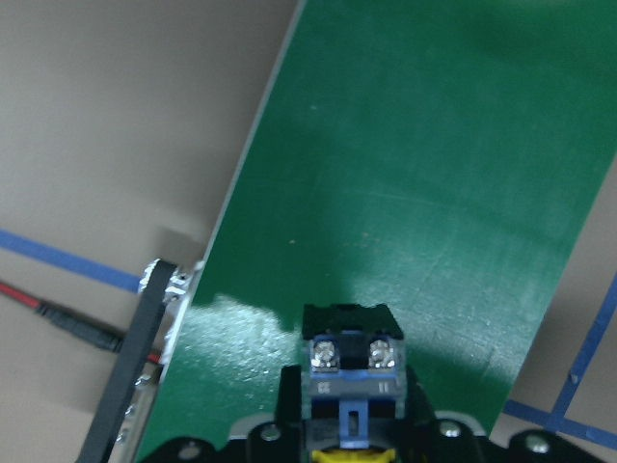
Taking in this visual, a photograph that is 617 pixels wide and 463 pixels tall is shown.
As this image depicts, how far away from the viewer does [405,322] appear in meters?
0.19

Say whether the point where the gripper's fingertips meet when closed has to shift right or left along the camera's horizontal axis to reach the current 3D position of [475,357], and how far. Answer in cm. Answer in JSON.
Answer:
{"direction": "right", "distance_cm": 6.0}

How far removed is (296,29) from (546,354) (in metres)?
0.24

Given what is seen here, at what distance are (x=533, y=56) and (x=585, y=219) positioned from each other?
0.241ft

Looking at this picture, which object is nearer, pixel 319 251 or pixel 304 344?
pixel 304 344

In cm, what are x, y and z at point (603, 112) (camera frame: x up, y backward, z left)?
(5.0, -18.8, -12.3)

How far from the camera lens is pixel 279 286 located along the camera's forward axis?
0.19m

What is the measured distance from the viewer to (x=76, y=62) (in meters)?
0.24

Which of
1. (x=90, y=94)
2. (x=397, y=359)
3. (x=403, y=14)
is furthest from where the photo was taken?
(x=90, y=94)

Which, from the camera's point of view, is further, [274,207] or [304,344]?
[274,207]

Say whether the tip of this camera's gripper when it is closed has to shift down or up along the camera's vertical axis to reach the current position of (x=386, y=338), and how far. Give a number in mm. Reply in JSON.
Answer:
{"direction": "up", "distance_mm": 28}

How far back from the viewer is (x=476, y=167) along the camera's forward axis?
0.19 metres

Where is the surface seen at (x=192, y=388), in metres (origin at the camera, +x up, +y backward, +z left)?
(-0.067, -0.191, 0.052)

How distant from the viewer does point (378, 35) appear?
7.01 inches

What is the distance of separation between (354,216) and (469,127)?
2.37 inches

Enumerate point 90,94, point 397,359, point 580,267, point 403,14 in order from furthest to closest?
point 580,267 > point 90,94 > point 403,14 > point 397,359

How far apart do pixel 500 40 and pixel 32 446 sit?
0.33 m

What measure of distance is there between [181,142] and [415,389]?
180 mm

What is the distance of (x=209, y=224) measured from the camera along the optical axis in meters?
0.25

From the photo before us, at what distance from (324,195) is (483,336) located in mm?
94

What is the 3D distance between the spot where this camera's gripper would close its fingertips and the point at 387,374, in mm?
41

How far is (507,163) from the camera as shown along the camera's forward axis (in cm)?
18.8

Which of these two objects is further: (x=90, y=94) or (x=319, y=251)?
(x=90, y=94)

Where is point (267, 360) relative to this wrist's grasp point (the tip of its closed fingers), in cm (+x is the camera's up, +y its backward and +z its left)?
(0.3, -3.1, 3.1)

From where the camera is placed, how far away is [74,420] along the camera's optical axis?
0.864 feet

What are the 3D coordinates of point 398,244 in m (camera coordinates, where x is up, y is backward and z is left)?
(-0.006, -0.189, -0.036)

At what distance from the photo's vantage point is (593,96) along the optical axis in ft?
0.61
